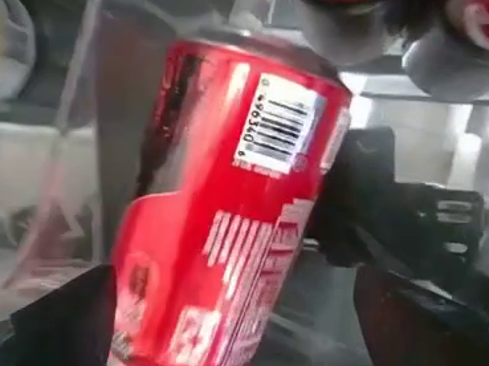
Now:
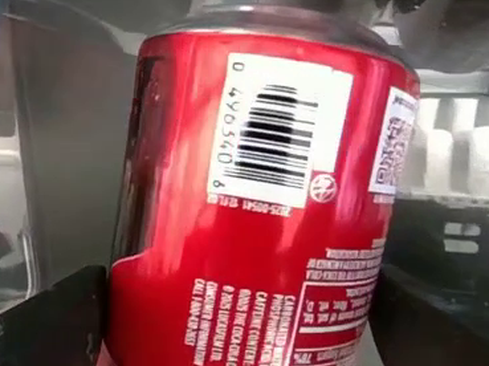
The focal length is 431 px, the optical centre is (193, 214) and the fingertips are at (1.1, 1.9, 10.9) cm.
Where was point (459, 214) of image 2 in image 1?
[453, 195]
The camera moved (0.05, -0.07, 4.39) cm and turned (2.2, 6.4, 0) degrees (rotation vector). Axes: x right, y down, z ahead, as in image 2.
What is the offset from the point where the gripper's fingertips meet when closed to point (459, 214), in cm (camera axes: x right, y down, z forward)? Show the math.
Same point in image 1: (453, 195)
Lens distortion: small
With the camera's turn undone = (453, 195) rotated by (-2.2, -6.4, 0) degrees = (391, 212)
Parallax in x = 391 − 459 = -68 px
Pixels from centre = 391 − 193 = 198 px
Depth = (focal length × move right − pixels from centre × move ahead) / parallax = (431 × 0.05 − 198 × 4.39) / (-68) = (21.55 − 869.22) / (-68) = -847.67 / (-68) = 12.5 cm
Right of the camera = (x − centre x) × depth / focal length = (459 − 193) × 12.5 / 431 = 7.7 cm
Down from the camera = (y − centre y) × depth / focal length = (214 − 214) × 12.5 / 431 = 0.0 cm
Offset = (right, down, depth) − fingertips = (7.7, 0.0, 12.5) − (1.1, 1.9, 10.9) = (6.6, -1.9, 1.6) cm
Would closing now pinch that exact spot? no
